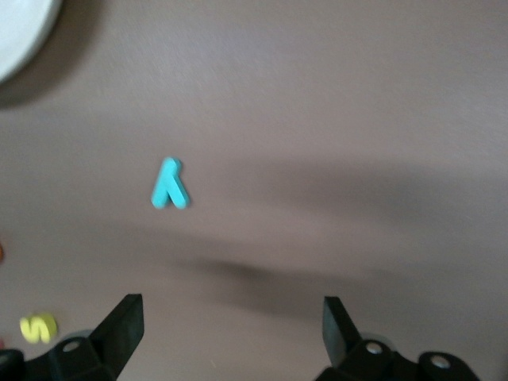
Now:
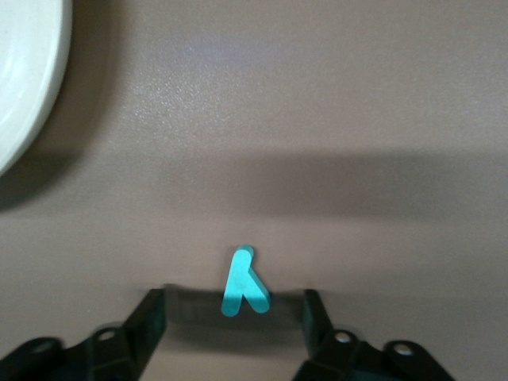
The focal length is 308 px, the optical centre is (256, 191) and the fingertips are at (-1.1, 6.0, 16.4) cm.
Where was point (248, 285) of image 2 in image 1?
[172, 187]
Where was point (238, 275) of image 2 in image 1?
[165, 177]
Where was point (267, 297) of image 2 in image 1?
[187, 199]
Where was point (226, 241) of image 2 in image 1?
[162, 153]
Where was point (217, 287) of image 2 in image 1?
[151, 187]
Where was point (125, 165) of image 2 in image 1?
[97, 87]
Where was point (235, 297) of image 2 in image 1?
[161, 192]
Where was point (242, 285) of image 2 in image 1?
[168, 185]
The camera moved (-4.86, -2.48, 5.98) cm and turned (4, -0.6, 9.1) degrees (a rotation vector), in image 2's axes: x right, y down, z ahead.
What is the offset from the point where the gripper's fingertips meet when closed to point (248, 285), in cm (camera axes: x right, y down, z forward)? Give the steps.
Same point in image 1: (172, 187)
Lens distortion: small
Corrected for the turn = (172, 187) rotated by (-4, 0.6, -9.1) degrees = (177, 222)
Shift in x = 177 - 248 = -71 px
Pixels from centre = 177 - 256 = -79 px
Depth = (focal length × move right - pixels from centre × move ahead) / shift = (308 × (-4.86) - (-79) × 5.98) / (-71) = (-1496.88 - (-472.42)) / (-71) = -1024.46 / (-71) = 14.4 cm
Right of the camera = (x - centre x) × depth / focal length = (248 - 256) × 14.4 / 308 = -0.4 cm
Down from the camera = (y - centre y) × depth / focal length = (285 - 191) × 14.4 / 308 = 4.4 cm
From the fingertips = (right, down, depth) - fingertips = (-0.4, 4.4, 14.4) - (-1.1, 6.0, 16.4) = (0.7, -1.6, -2.0) cm
Between the fingers? maybe
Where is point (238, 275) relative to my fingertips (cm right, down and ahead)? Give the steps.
Same point in image 1: (165, 177)
Lens distortion: small
Corrected for the turn = (165, 177) rotated by (-4, 0.6, -9.1) degrees = (169, 213)
Shift in x = 169 - 238 = -69 px
Pixels from centre = 169 - 256 = -87 px
Depth = (focal length × move right - pixels from centre × move ahead) / shift = (308 × (-4.86) - (-87) × 5.98) / (-69) = (-1496.88 - (-520.26)) / (-69) = -976.62 / (-69) = 14.2 cm
Right of the camera = (x - centre x) × depth / focal length = (238 - 256) × 14.2 / 308 = -0.8 cm
Down from the camera = (y - centre y) × depth / focal length = (275 - 191) × 14.2 / 308 = 3.9 cm
From the fingertips = (right, down, depth) - fingertips = (-0.8, 3.9, 14.2) - (-1.1, 6.0, 16.4) = (0.3, -2.1, -2.2) cm
Between the fingers? no
